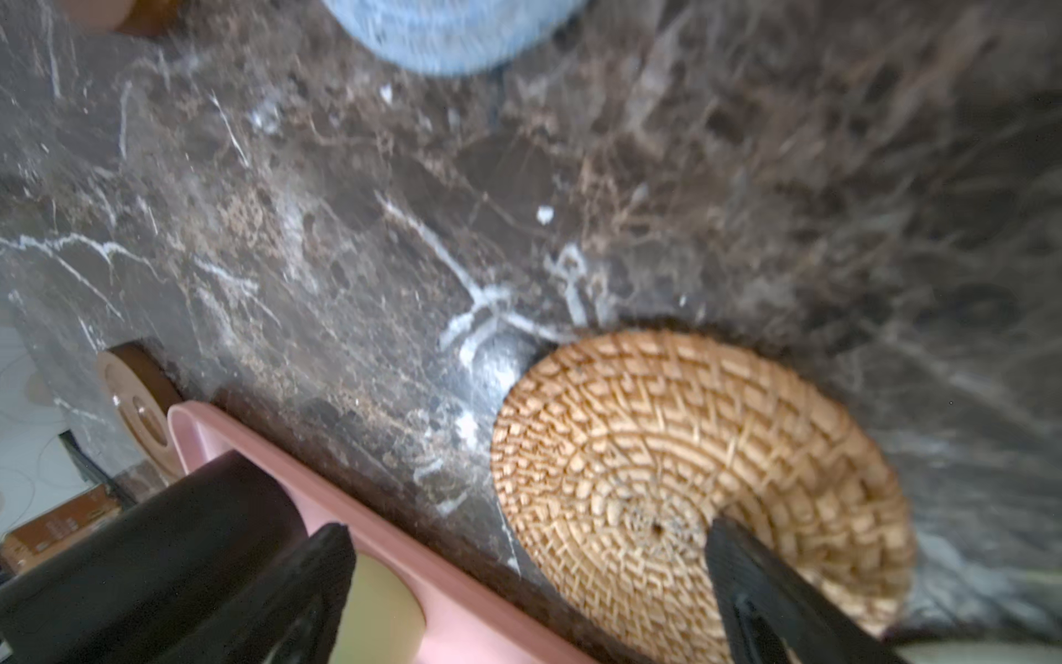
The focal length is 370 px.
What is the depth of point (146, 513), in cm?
18.7
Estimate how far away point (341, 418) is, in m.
0.17
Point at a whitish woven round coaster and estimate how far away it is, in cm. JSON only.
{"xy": [654, 432], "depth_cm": 9.7}
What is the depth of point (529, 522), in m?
0.13
